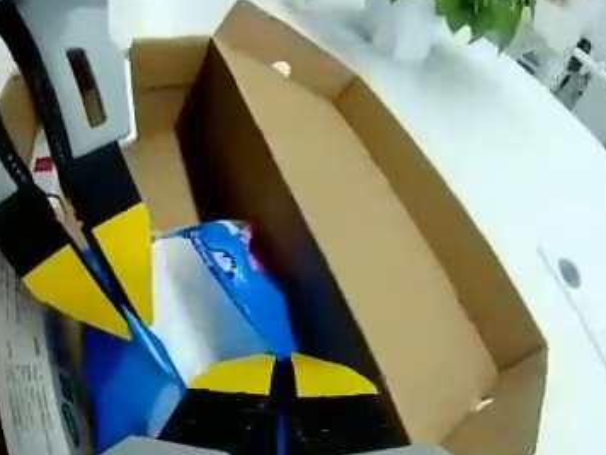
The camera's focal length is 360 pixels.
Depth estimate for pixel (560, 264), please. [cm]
Somewhere near 32.7 centimetres.

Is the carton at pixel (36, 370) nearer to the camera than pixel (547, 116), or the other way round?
The carton at pixel (36, 370) is the nearer one.

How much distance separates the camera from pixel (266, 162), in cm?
17.9 centimetres, roughly.

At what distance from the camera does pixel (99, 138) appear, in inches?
Estimated at 3.7 inches.

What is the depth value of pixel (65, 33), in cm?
Depth: 7.7 centimetres.

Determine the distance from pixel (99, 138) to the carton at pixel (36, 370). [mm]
Estimated: 94 millimetres.

